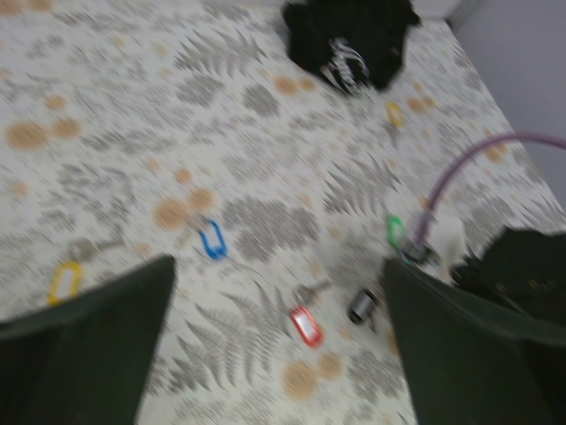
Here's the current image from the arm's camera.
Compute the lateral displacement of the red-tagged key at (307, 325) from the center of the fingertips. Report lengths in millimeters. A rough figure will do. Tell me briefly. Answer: Best guess: 30 mm right.
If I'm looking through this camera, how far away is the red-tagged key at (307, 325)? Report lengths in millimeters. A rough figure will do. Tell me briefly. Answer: Approximately 402 mm.
